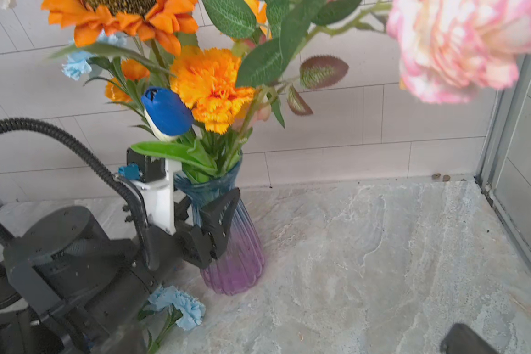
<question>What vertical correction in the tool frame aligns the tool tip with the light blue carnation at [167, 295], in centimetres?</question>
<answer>29.4cm down.</answer>
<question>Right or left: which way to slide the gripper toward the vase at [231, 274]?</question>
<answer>Left.</answer>
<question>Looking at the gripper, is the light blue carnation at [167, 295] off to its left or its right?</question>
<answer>Left.</answer>
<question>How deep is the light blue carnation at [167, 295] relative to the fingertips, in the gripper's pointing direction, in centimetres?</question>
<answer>26.3cm.</answer>
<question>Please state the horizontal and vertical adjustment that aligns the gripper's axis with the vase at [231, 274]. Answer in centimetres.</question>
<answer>10.1cm left, 27.6cm down.</answer>
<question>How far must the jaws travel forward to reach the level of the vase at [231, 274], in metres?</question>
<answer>0.285m.</answer>
